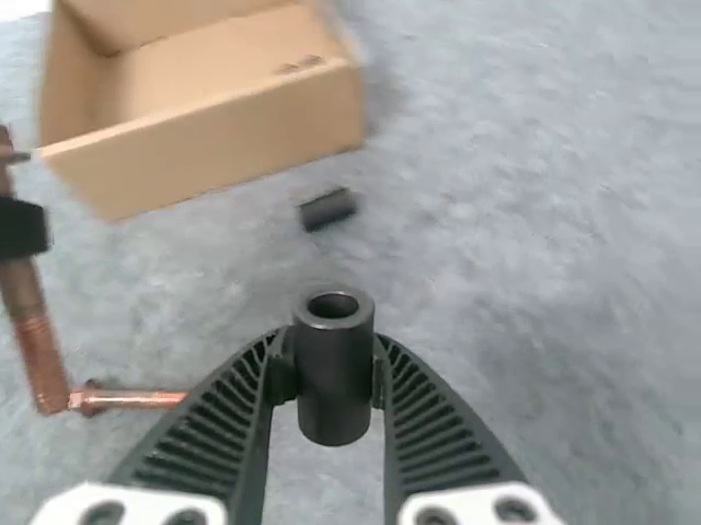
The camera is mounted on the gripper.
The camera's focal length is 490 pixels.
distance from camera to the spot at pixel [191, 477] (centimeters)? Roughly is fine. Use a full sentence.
Measured from the camera, the spot at pixel [191, 477] is 8 centimeters away.

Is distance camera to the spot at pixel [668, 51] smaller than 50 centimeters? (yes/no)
yes

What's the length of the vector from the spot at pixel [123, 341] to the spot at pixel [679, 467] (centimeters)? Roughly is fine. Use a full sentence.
The 3D distance between the spot at pixel [123, 341] and the spot at pixel [679, 467] comes to 29 centimeters.

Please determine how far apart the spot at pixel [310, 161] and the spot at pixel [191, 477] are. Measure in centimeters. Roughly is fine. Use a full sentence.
The estimated distance from the spot at pixel [191, 477] to the spot at pixel [310, 161] is 28 centimeters.

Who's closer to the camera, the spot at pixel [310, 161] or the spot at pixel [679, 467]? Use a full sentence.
Between the spot at pixel [310, 161] and the spot at pixel [679, 467], the one closer to the camera is the spot at pixel [679, 467].

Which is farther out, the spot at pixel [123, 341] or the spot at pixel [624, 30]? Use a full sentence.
Of the spot at pixel [123, 341] and the spot at pixel [624, 30], the more distant from the viewpoint is the spot at pixel [624, 30].

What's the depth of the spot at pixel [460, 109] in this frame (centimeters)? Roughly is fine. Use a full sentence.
In camera coordinates, the spot at pixel [460, 109] has a depth of 35 centimeters.

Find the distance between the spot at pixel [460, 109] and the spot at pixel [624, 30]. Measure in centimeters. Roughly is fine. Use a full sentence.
The spot at pixel [460, 109] and the spot at pixel [624, 30] are 14 centimeters apart.

